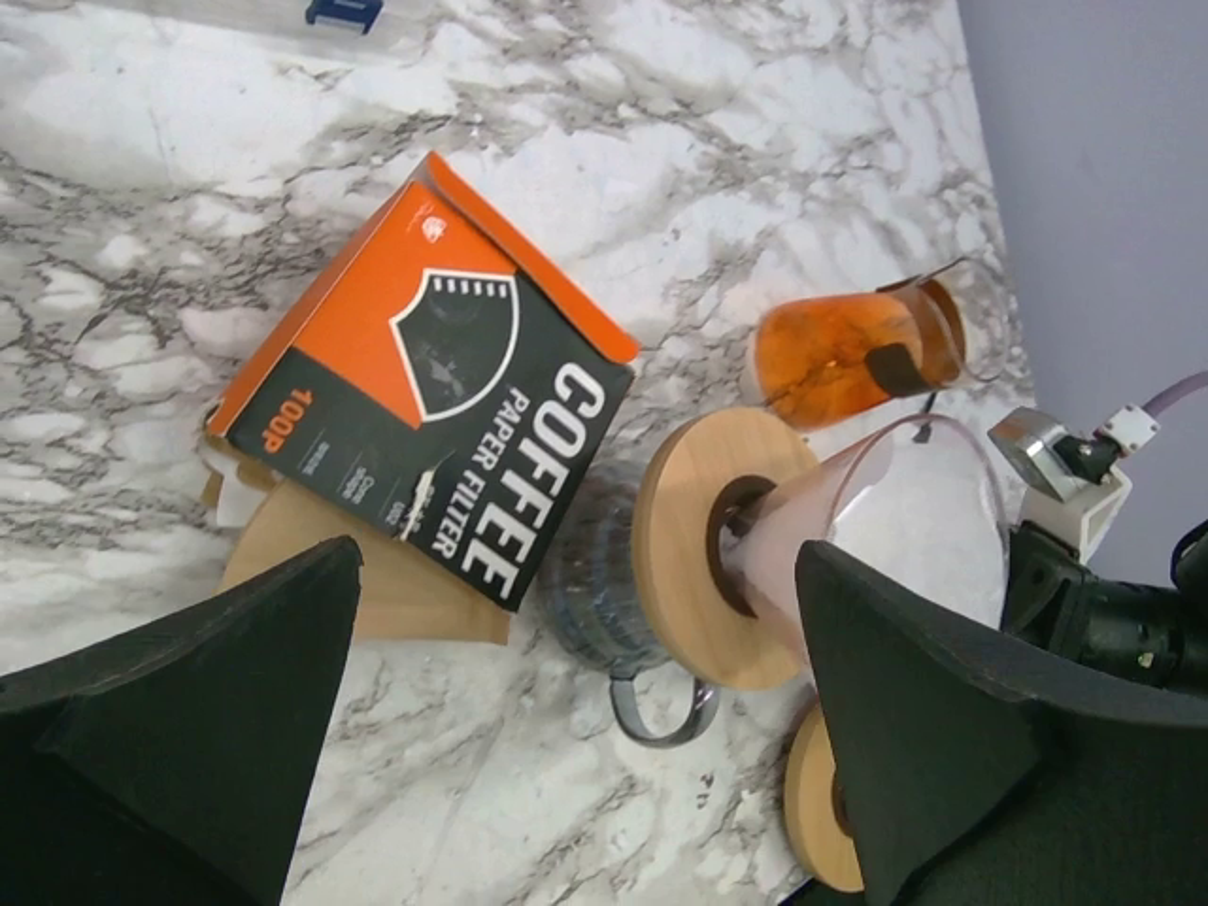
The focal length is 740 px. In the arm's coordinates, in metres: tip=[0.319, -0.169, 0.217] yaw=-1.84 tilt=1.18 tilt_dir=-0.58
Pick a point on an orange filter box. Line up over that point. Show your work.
Orange filter box: at (442, 382)
Going straight down, the gripper lands at: (304, 584)
Error right in the picture ≈ 0.031 m
Error up in the picture ≈ 0.079 m
Picture right, in the arm's axes = (cos(yaw), sin(yaw)) = (cos(-1.84), sin(-1.84)) = (-0.266, -0.964)
Picture up, in the arm's axes = (-sin(yaw), cos(yaw)) = (0.964, -0.266)
Move = error right · picture right + error up · picture up = 0.031 · (-0.266, -0.964) + 0.079 · (0.964, -0.266) = (0.068, -0.051) m
Target = tip + move = (0.319, -0.169) + (0.068, -0.051) = (0.387, -0.220) m
Length of the move = √(0.068² + (-0.051)²) = 0.085 m
Lined up before moving (within 0.02 m)? 0.085 ≥ 0.02, so no
